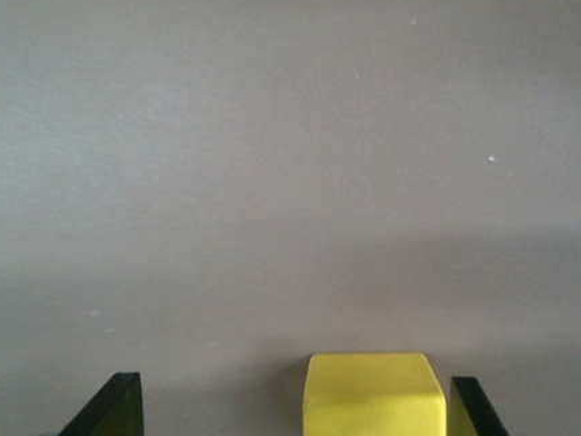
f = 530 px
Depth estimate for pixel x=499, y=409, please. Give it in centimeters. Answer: 22.3 cm
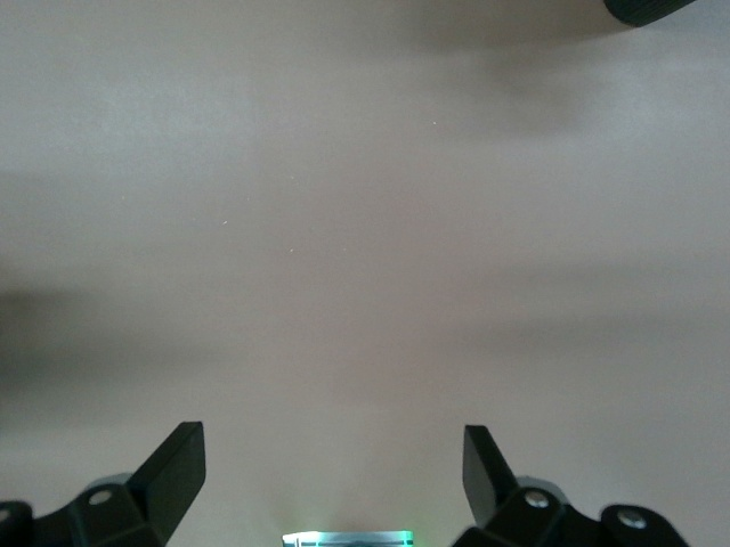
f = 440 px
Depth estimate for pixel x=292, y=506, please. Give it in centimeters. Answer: 65.3 cm
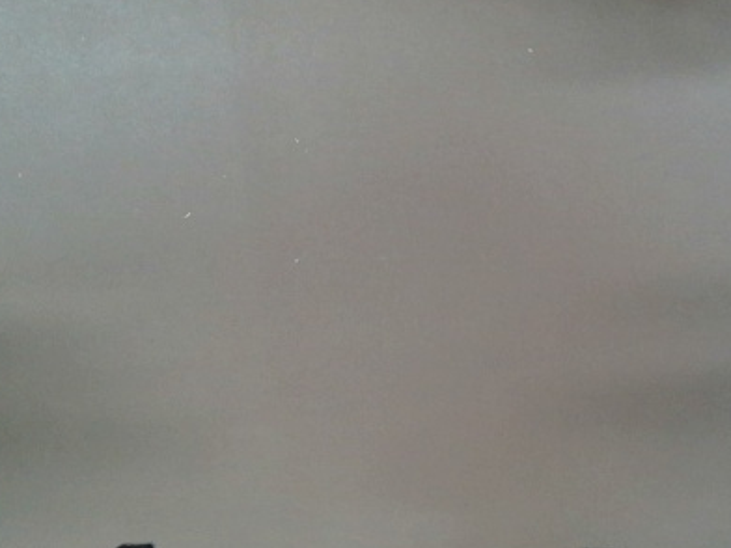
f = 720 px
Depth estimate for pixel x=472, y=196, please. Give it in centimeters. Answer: 54.6 cm
